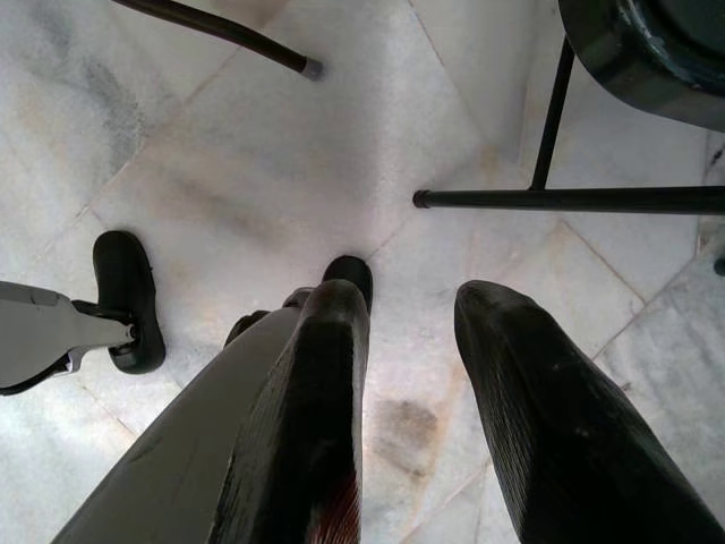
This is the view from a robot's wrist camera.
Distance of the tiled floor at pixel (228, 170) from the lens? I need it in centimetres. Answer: Roughly 61.3 centimetres.
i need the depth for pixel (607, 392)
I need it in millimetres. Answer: Roughly 62 millimetres.
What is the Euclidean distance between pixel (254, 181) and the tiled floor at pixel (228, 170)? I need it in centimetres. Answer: Roughly 3.8 centimetres.
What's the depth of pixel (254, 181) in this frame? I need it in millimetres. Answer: Roughly 614 millimetres.
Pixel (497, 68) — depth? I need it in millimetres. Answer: Roughly 603 millimetres.
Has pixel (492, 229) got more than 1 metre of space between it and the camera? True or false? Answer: False.
